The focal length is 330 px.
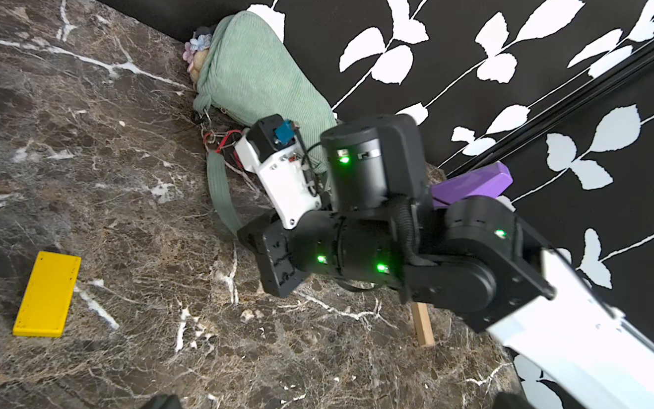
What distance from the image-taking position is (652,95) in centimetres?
67.4

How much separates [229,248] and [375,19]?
40.4 cm

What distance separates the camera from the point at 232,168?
454 mm

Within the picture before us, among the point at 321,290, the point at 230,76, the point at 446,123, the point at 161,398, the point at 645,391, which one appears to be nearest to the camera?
the point at 161,398

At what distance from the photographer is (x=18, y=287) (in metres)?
0.265

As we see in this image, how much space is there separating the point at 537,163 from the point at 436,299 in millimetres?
774

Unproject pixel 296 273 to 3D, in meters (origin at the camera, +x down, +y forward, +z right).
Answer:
(0.062, 0.316, -0.029)

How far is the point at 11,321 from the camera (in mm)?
253

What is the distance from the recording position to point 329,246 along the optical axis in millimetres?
270

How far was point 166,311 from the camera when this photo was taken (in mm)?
321

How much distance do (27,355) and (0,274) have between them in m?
0.063

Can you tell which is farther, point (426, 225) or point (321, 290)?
point (321, 290)

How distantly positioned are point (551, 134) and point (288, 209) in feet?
2.623

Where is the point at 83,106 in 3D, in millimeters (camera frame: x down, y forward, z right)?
(-96, 366, -258)

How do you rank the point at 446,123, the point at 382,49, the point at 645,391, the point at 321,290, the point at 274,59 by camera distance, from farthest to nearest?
the point at 446,123
the point at 382,49
the point at 274,59
the point at 321,290
the point at 645,391

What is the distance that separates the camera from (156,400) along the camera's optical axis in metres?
0.087

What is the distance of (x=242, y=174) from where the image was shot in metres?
0.460

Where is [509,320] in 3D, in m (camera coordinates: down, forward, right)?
(0.070, 0.209, 0.118)

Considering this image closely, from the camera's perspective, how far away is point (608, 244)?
684 mm

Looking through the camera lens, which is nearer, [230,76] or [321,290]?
[230,76]

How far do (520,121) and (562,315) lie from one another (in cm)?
75.7

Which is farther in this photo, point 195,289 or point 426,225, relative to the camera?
point 195,289

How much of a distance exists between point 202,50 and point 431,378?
1.796ft
